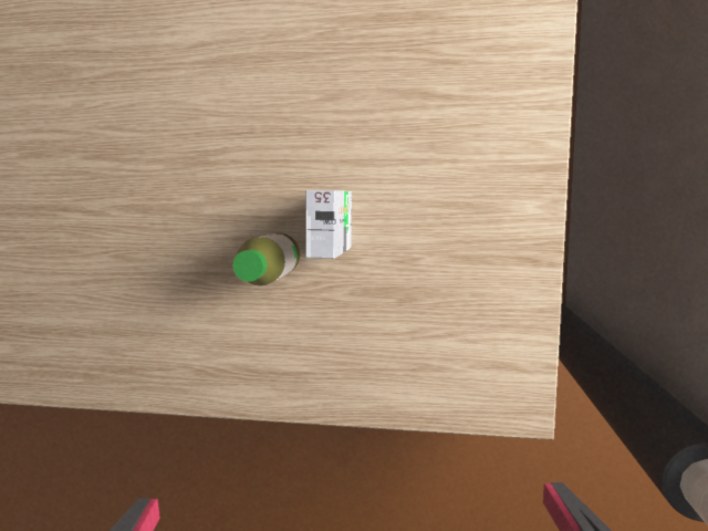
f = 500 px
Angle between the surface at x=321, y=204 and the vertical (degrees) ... 90°
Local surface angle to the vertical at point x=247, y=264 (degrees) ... 90°
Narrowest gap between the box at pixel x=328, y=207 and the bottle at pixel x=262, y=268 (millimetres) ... 33 mm
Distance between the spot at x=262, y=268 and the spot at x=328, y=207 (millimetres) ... 87 mm
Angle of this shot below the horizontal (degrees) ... 78°
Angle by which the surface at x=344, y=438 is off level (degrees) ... 0°
